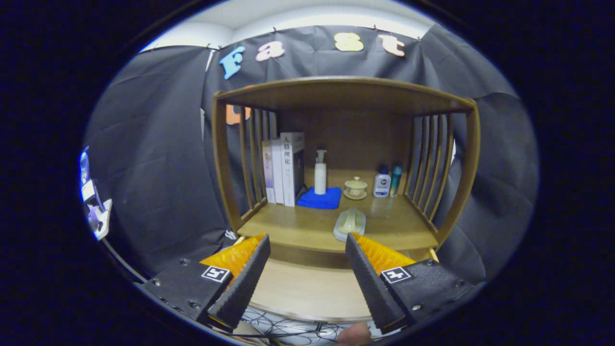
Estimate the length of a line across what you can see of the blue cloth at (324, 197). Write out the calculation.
Actual span: about 14.1 cm
Opposite edges: (300, 197), (340, 197)
Span in pixels = 340 - 300 = 40 px
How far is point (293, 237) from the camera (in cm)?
34.6
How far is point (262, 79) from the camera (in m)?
0.786
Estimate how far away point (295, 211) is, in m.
0.476
